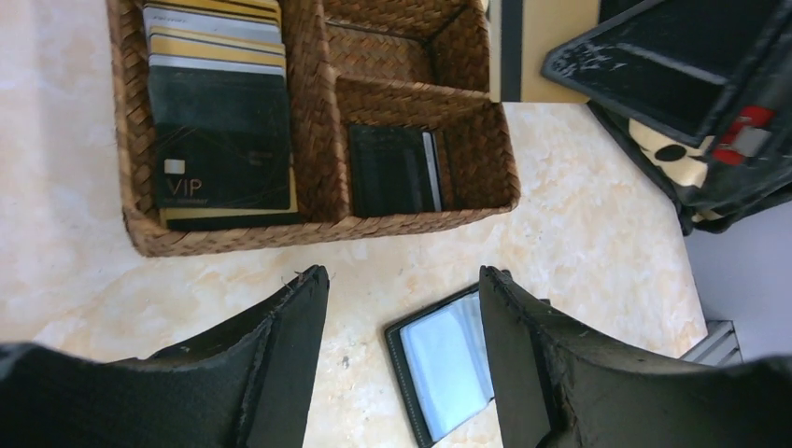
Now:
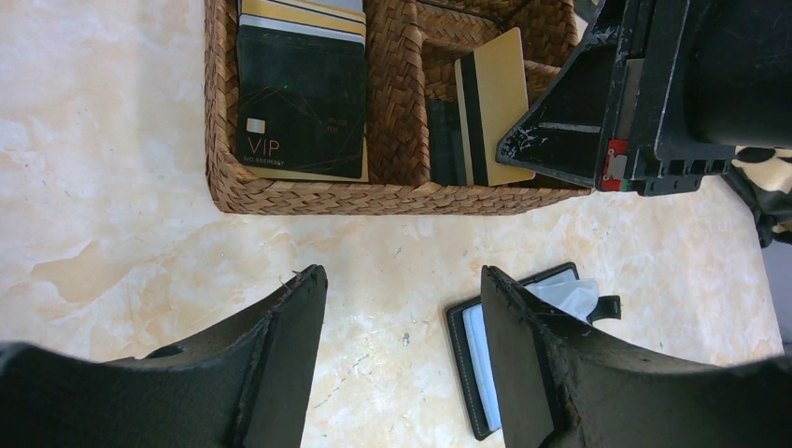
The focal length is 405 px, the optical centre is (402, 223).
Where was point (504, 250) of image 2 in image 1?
[440, 265]
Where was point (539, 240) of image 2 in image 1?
[473, 251]
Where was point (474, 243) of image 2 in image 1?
[410, 260]
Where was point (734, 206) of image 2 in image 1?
[658, 200]
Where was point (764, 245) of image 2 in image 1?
[686, 234]
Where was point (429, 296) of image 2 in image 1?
[366, 318]
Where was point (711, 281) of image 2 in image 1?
[639, 273]
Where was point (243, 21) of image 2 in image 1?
[153, 62]
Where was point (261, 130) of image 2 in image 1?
[181, 170]
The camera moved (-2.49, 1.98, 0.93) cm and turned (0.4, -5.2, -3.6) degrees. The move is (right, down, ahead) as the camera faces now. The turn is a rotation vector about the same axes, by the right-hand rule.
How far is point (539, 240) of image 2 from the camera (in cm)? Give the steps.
In image 1: (473, 251)
Lens distortion: small
Without the rotation = (473, 251) rotated by (-0.4, 5.2, 3.6) degrees = (510, 260)
Parallax in x = 510 - 539 = -29 px
Pixels from centre = 510 - 402 = 108 px
Depth = (focal length * move right - pixels from centre * move ahead) / parallax = (405 * (-2.49) - 108 * 0.93) / (-29) = (-1008.45 - 100.44) / (-29) = -1108.89 / (-29) = 38.2 cm
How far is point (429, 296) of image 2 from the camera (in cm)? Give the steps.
In image 1: (366, 318)
Lens distortion: small
Without the rotation = (366, 318) rotated by (-0.4, 5.2, 3.6) degrees = (397, 319)
Parallax in x = 397 - 429 = -32 px
Pixels from centre = 397 - 402 = -5 px
Depth = (focal length * move right - pixels from centre * move ahead) / parallax = (405 * (-2.49) - (-5) * 0.93) / (-32) = (-1008.45 - (-4.65)) / (-32) = -1003.8 / (-32) = 31.4 cm
